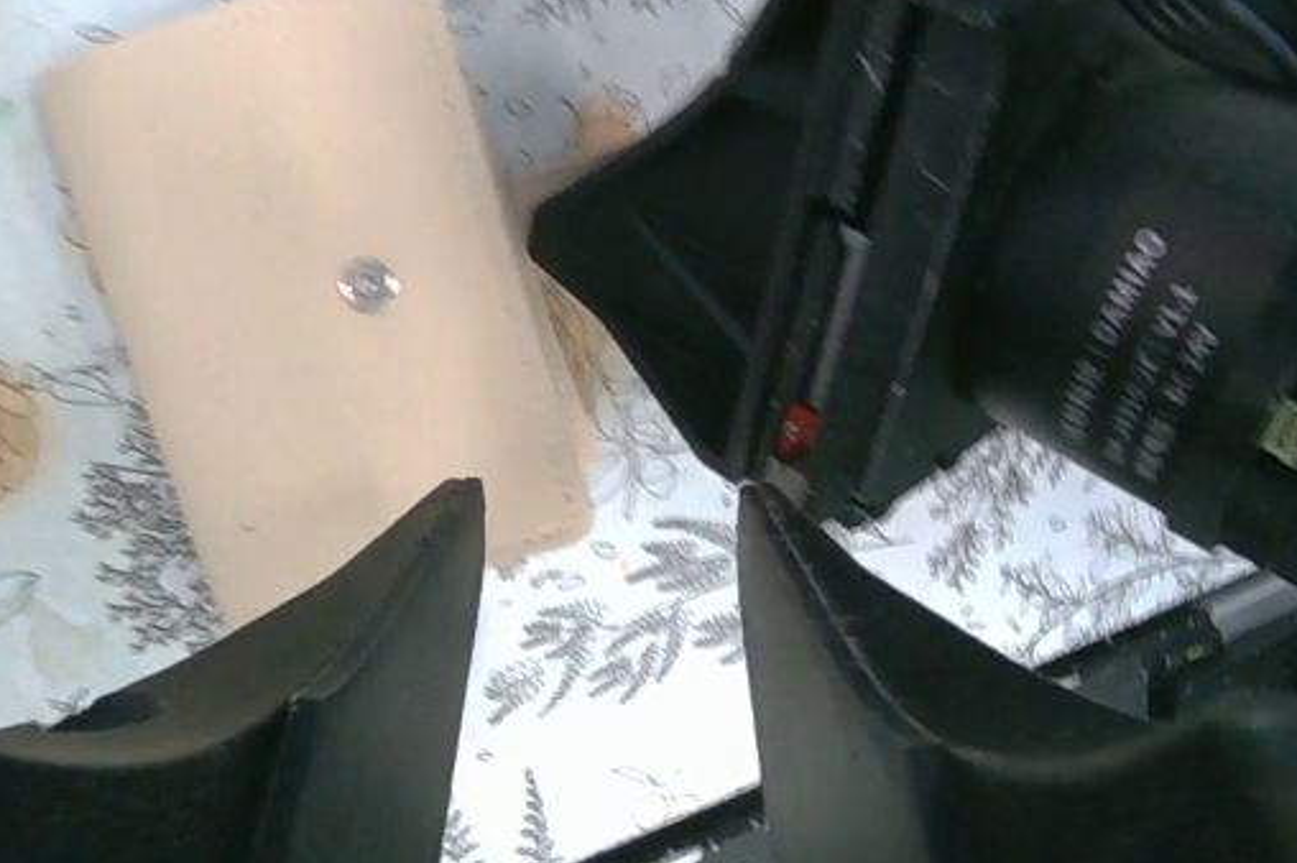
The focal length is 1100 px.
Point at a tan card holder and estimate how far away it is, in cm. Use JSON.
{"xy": [266, 141], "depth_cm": 19.9}
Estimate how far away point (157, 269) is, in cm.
19.8
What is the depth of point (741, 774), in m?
0.248
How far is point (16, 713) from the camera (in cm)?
19.4
